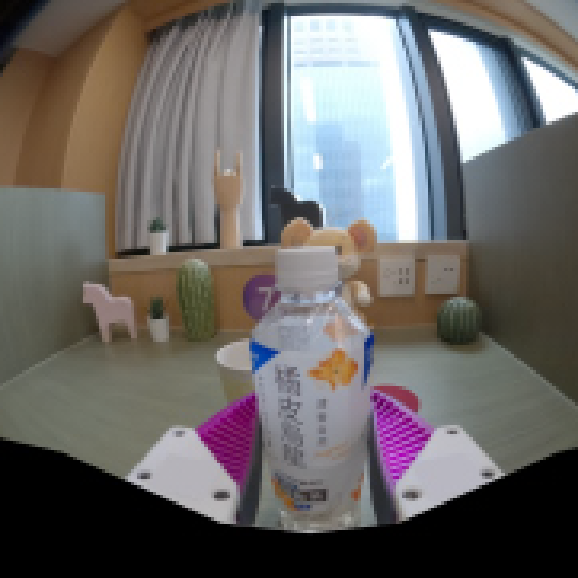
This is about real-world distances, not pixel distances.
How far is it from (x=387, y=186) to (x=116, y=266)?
3.773 feet

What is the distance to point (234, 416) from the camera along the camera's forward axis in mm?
117

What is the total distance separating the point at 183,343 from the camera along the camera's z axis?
0.610 m

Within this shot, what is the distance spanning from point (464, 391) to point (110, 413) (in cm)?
51.7

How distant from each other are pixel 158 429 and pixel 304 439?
0.283m

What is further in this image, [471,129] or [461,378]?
[471,129]

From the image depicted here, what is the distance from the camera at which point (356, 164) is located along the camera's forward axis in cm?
116.4

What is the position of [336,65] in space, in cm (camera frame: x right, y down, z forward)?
(22.0, -114.8, 107.3)

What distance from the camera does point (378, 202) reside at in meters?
1.191

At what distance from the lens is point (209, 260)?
67.4cm

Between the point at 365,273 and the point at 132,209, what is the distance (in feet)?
2.870

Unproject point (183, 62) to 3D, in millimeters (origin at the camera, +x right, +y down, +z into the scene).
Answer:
(-502, -999, 854)

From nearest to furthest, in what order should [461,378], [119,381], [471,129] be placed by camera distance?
[461,378] → [119,381] → [471,129]

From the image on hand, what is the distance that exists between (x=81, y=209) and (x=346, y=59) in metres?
1.394

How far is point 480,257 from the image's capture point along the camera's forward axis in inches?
20.30

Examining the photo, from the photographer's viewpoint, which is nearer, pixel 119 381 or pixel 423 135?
pixel 119 381

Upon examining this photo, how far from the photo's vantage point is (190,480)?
70 mm

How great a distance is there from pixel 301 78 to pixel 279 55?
0.174 metres

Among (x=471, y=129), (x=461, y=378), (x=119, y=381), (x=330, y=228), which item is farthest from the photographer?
(x=471, y=129)

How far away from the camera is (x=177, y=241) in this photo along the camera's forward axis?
952mm

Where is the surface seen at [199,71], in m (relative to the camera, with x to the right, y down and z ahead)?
(-0.402, -0.903, 0.857)

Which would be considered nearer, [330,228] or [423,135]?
[330,228]

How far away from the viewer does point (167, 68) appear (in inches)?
33.42
